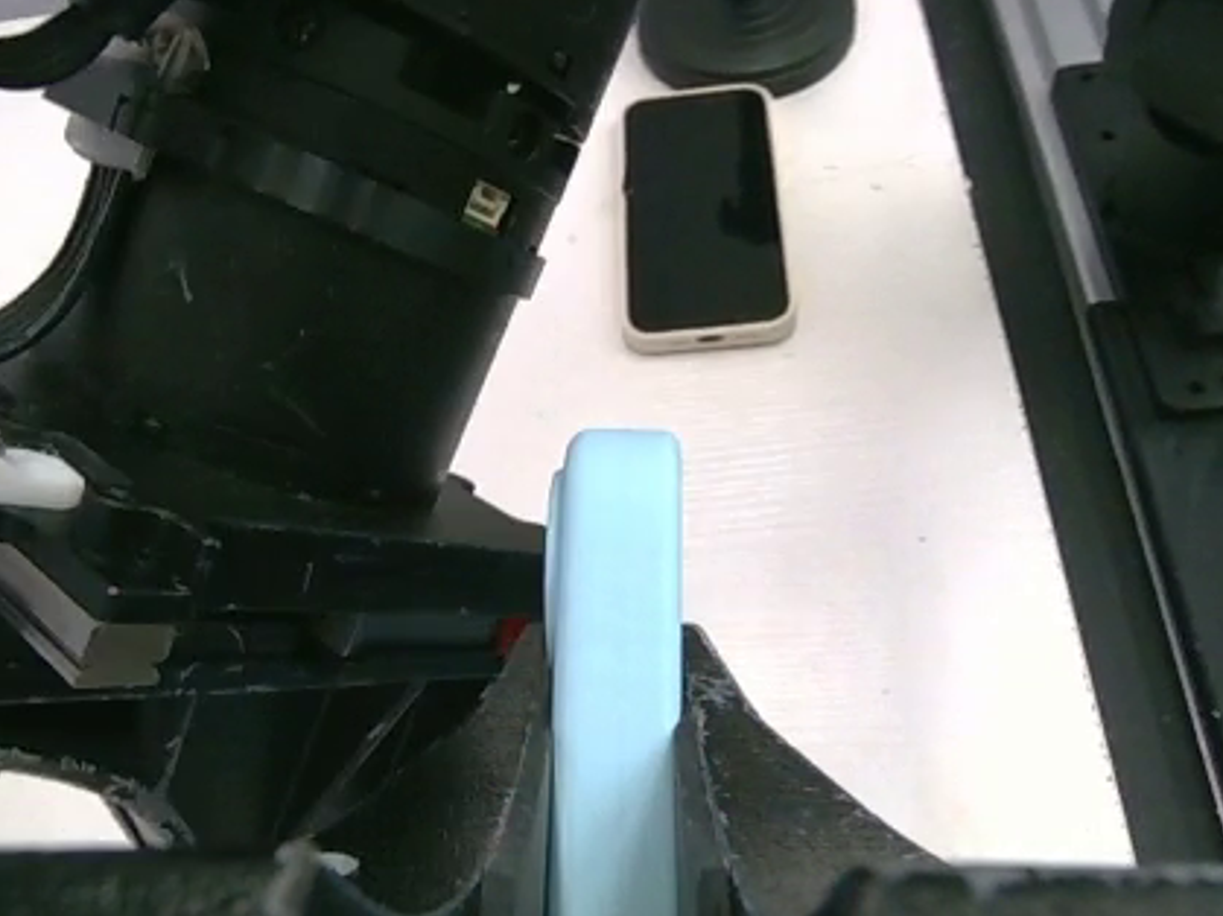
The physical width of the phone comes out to 0.07 meters.
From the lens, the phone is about 0.50 meters away.
